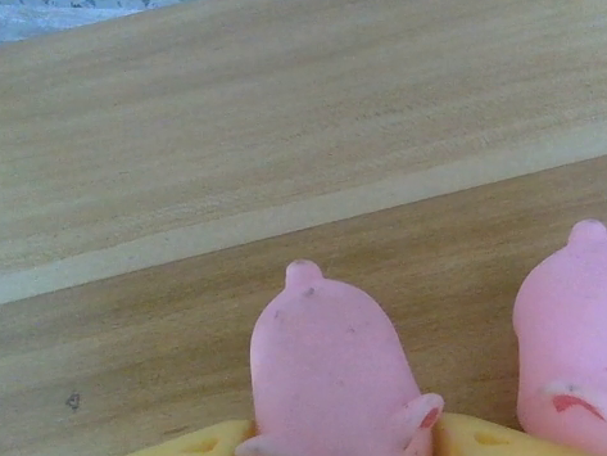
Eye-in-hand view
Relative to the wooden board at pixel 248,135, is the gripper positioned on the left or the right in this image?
right
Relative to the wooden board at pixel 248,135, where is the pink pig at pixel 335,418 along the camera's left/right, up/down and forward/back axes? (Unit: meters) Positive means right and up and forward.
[0.027, -0.059, -0.075]
